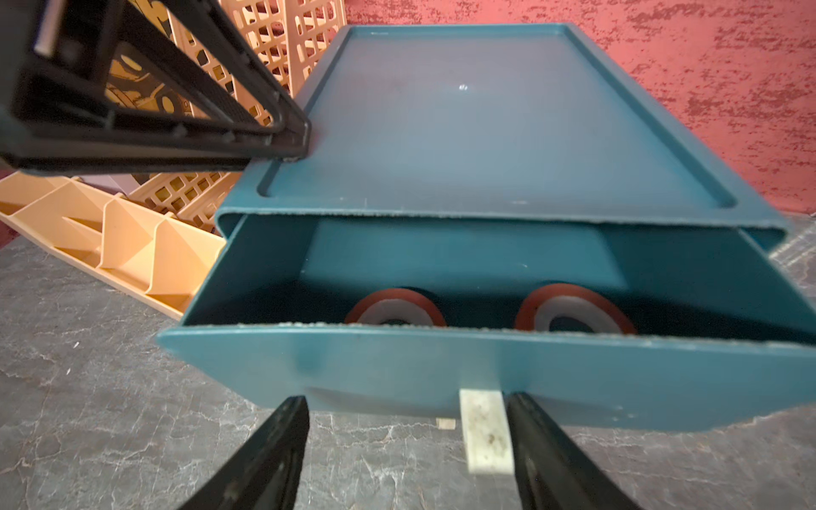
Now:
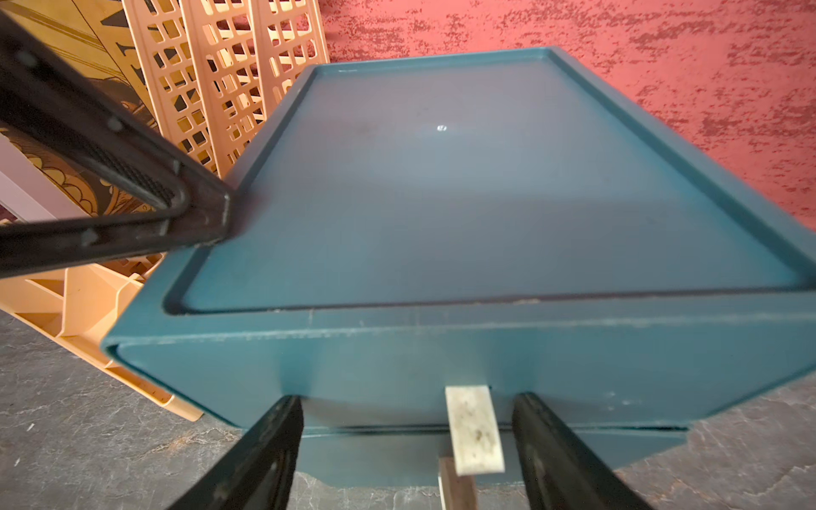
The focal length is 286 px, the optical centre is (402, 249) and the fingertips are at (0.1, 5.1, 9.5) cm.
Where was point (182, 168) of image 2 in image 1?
[280, 98]
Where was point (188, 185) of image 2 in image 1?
[283, 111]
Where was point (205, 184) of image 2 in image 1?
[293, 113]
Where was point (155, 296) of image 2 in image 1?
[251, 185]
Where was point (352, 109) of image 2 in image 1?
[384, 66]
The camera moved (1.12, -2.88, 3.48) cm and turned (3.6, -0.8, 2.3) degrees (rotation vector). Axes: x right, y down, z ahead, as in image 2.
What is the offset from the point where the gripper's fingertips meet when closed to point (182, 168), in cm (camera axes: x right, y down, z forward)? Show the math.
Match in image 1: (280, 98)
Lens distortion: small
Without the rotation = (280, 98) rotated by (-3.6, 0.8, -2.3) degrees = (283, 126)
Shift in x = 283 - 182 = 101 px
Pixels from centre = 283 - 402 = -119 px
Depth = (focal length × move right - pixels from centre × move ahead) / shift = (286 × 1.12 - (-119) × 3.48) / 101 = (320.32 - (-414.12)) / 101 = 734.44 / 101 = 7.3 cm
Right of the camera ≈ -5.6 cm
Down from the camera ≈ -1.9 cm
Offset = (right, down, depth) - fingertips = (-5.6, -1.9, 7.3) - (0.1, 5.1, 9.5) = (-5.7, -7.0, -2.2) cm
Would closing now pinch that exact spot? no
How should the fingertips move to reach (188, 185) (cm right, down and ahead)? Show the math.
Match in image 1: (283, 111)
Lens distortion: small
Without the rotation = (283, 111) rotated by (-3.6, 0.8, -2.3) degrees = (286, 138)
Shift in x = 286 - 188 = 98 px
Pixels from centre = 286 - 402 = -116 px
Depth = (focal length × move right - pixels from centre × move ahead) / shift = (286 × 1.12 - (-116) × 3.48) / 98 = (320.32 - (-403.68)) / 98 = 724 / 98 = 7.4 cm
Right of the camera = (x - centre x) × depth / focal length = (188 - 402) × 7.4 / 286 = -5.5 cm
Down from the camera = (y - centre y) × depth / focal length = (185 - 249) × 7.4 / 286 = -1.7 cm
Offset = (right, down, depth) - fingertips = (-5.5, -1.7, 7.4) - (0.1, 5.1, 9.5) = (-5.6, -6.8, -2.1) cm
Would closing now pinch that exact spot? no
